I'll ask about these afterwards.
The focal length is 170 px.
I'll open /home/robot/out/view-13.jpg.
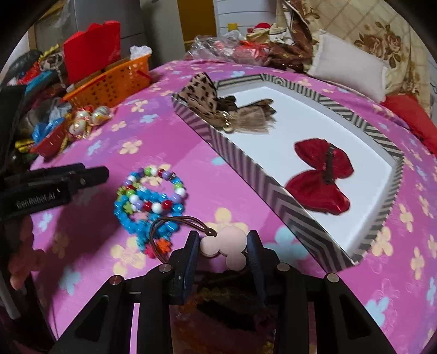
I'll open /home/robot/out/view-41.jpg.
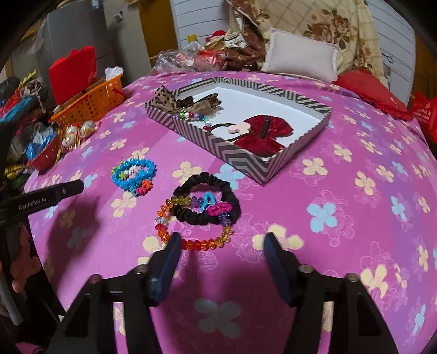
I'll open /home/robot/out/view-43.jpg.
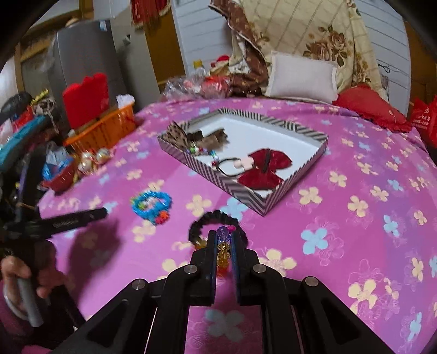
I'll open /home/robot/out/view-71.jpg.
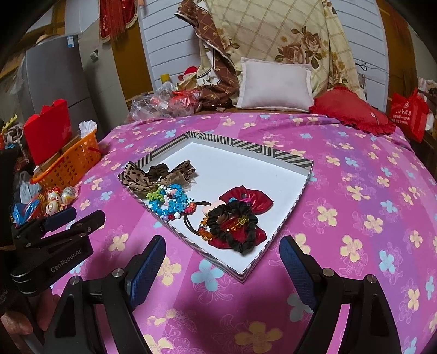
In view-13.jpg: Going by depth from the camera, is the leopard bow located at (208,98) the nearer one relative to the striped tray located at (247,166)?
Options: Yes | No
No

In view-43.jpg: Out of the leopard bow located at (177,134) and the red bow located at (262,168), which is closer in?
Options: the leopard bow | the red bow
the red bow

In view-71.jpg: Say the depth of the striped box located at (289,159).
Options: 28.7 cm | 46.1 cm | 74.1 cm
28.7 cm

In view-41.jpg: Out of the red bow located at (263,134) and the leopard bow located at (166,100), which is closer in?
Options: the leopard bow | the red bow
the red bow

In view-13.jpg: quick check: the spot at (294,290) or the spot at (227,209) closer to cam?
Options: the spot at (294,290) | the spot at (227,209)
the spot at (294,290)

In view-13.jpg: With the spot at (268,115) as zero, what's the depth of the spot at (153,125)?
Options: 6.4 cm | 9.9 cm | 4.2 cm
4.2 cm

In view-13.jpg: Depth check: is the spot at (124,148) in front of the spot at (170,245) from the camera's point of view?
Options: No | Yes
No

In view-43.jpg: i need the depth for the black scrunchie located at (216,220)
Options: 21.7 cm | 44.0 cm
21.7 cm

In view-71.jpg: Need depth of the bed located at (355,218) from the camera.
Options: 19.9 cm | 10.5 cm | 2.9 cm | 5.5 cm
19.9 cm

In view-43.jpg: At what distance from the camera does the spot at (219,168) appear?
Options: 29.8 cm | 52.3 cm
29.8 cm

